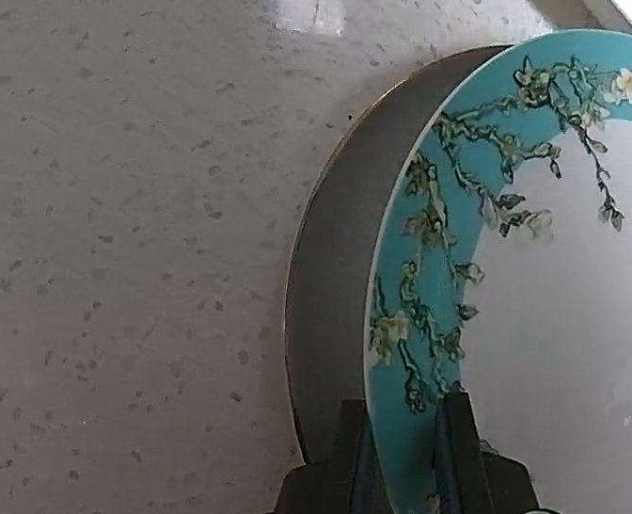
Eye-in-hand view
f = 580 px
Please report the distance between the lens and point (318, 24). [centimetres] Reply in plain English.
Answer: 21.0 cm from the camera.
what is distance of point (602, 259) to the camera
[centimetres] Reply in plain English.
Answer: Depth: 16.9 cm.
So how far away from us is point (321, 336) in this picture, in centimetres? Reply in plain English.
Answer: Maybe 17.1 cm.
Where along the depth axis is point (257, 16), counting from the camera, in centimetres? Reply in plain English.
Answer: Around 20.4 cm.
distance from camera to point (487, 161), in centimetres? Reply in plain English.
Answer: Looks like 15.7 cm.
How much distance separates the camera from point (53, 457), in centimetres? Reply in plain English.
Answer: That's 14.9 cm.
